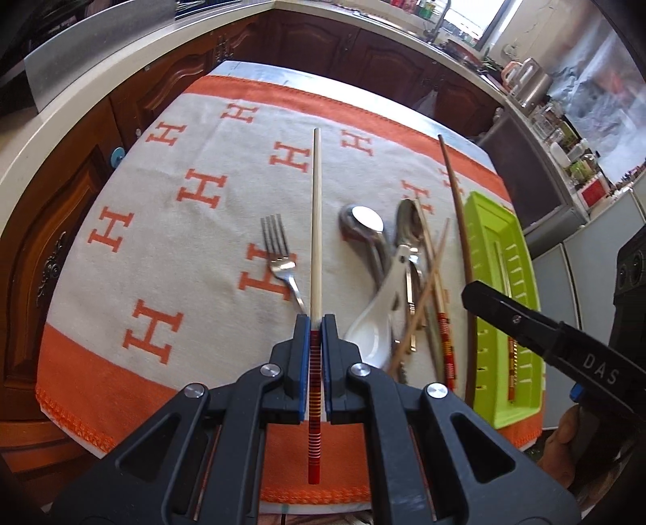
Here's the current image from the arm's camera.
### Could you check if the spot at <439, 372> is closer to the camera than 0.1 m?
Nope.

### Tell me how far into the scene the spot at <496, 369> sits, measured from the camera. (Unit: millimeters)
Roughly 176 mm from the viewpoint.

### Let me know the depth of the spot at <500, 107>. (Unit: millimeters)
Looks like 762 mm.

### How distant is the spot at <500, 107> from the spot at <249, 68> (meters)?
Close to 1.109 m.

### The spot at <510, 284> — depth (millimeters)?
It's roughly 286 mm from the lens.

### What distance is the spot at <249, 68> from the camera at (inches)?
It's roughly 15.1 in from the lens.

